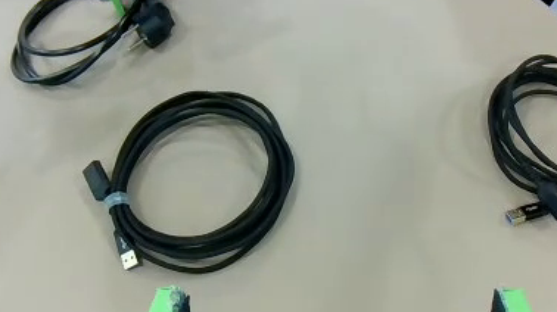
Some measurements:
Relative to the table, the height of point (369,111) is 0.0 cm.
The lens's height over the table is 37.2 cm.
